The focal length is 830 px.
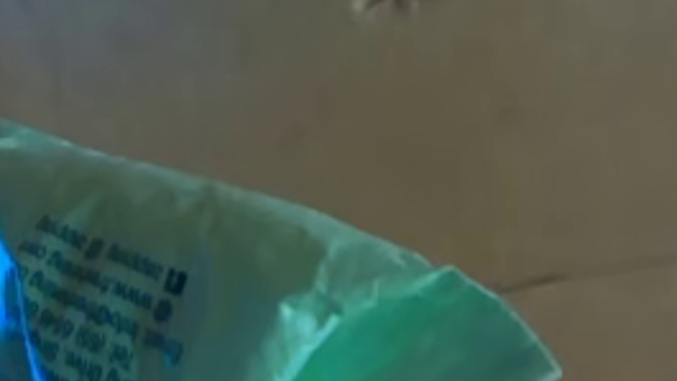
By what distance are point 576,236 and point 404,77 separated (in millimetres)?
69

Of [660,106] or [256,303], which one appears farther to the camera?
[660,106]

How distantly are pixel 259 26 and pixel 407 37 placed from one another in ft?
0.116

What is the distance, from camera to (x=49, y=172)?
80mm

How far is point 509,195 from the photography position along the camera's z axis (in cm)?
23.3

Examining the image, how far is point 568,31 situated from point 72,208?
15.9 centimetres

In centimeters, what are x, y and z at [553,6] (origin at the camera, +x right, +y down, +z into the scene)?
(4.8, -4.2, 20.5)

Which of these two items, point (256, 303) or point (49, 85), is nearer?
point (256, 303)

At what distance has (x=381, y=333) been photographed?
0.242 feet

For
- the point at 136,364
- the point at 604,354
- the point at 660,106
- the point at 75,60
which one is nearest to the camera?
the point at 136,364

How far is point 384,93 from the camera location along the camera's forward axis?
213mm

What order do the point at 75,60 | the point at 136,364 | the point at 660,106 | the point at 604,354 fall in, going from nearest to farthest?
the point at 136,364 < the point at 75,60 < the point at 660,106 < the point at 604,354

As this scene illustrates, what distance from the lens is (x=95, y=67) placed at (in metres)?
0.200

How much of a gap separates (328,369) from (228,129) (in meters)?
0.148

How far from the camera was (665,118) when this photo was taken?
22.5 cm

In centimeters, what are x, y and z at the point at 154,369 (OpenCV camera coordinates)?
(-1.6, 1.5, 6.9)

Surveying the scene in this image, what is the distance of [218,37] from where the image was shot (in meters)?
0.200

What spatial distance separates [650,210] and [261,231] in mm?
188

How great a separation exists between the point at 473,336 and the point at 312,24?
138 millimetres

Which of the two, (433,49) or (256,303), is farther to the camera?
(433,49)

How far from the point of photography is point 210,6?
7.71 inches

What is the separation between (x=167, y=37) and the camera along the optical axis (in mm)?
199

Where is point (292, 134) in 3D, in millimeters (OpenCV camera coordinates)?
(-13, -15, 217)
